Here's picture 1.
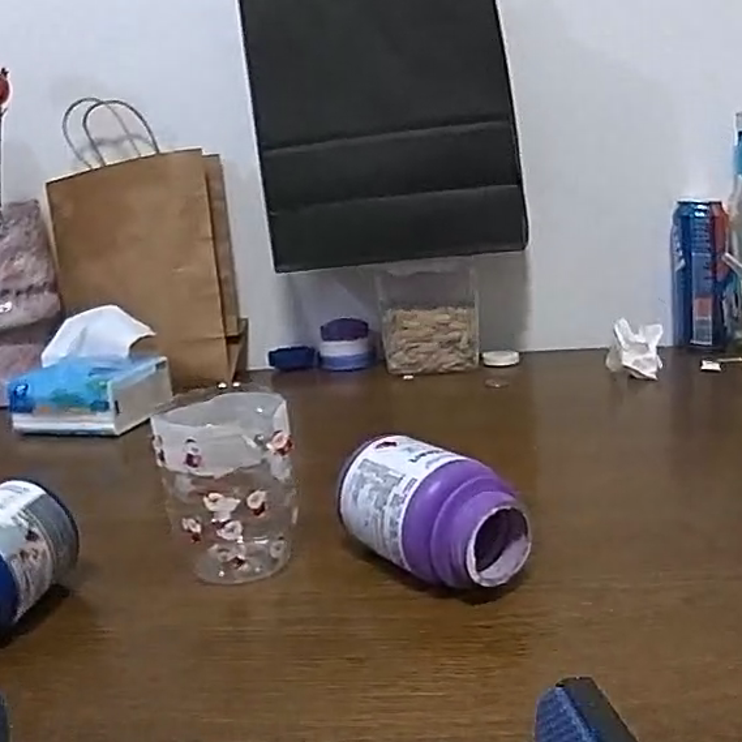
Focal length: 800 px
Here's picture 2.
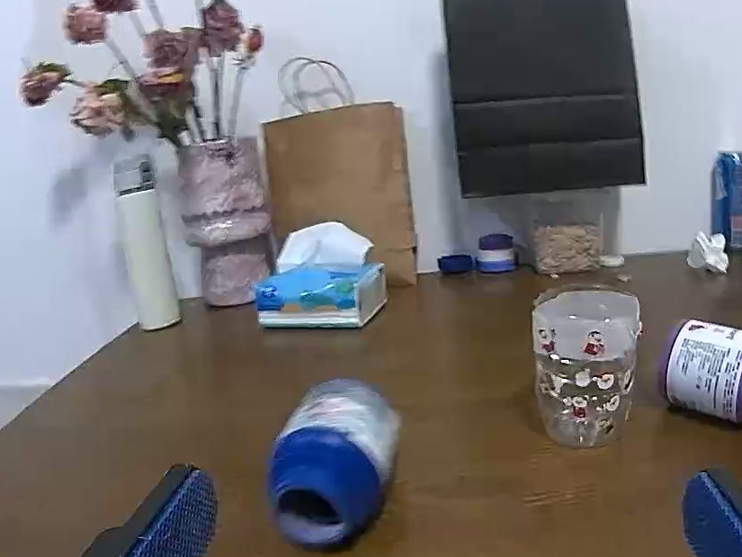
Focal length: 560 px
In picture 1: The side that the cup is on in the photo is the left.
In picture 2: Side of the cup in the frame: right.
